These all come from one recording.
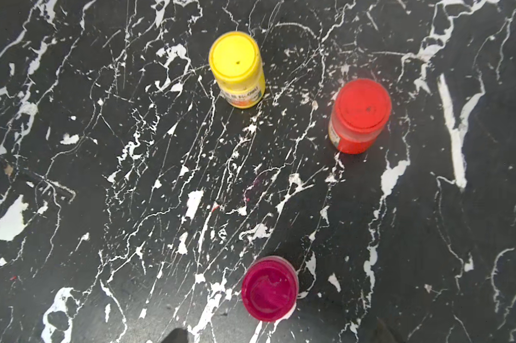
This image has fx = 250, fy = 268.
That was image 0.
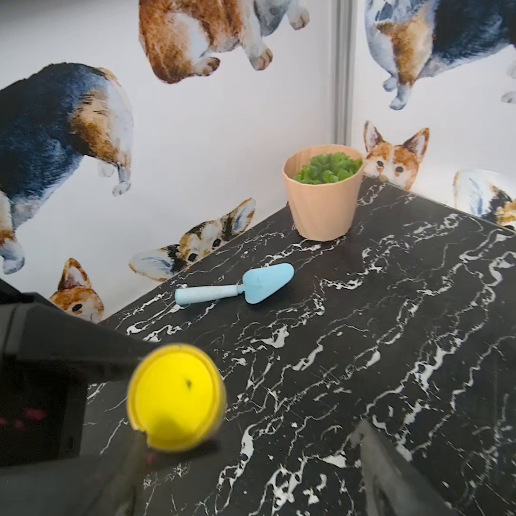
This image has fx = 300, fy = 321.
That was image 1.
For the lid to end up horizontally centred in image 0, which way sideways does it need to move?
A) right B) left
B) left
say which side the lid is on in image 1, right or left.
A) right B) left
B) left
